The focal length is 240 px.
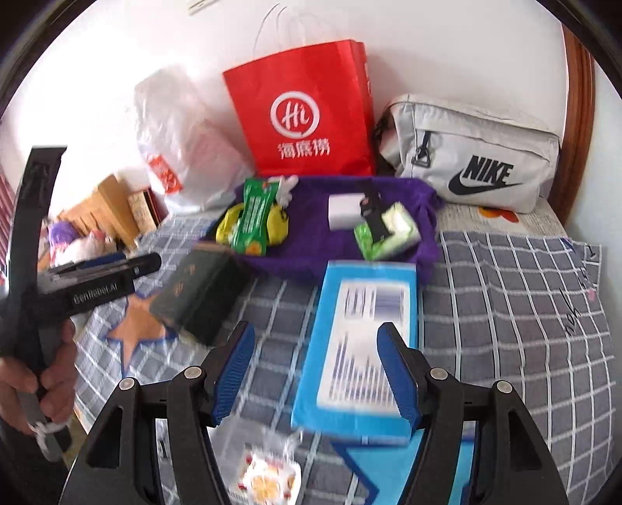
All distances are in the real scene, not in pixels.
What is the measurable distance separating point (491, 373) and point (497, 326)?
0.054 meters

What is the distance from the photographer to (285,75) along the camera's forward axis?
28.8 centimetres

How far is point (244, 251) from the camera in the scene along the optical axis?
1.043 ft

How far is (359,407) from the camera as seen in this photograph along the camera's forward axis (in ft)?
0.475

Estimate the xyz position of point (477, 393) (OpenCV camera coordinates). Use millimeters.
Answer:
(58, 46, 62)

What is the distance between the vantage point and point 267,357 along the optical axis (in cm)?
24.2

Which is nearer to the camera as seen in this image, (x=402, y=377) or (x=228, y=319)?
(x=402, y=377)

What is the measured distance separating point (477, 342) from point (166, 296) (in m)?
0.355

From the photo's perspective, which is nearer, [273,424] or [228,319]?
[273,424]

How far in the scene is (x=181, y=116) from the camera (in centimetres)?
31.2

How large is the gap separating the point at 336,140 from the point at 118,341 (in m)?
0.499

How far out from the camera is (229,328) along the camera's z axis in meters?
0.277

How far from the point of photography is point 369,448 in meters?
0.161

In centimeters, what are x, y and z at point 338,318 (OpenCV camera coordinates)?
(1.9, 4.5, 19.6)

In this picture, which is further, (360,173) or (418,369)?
(360,173)

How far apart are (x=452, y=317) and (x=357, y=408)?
153 millimetres

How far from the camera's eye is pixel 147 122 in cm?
30.0
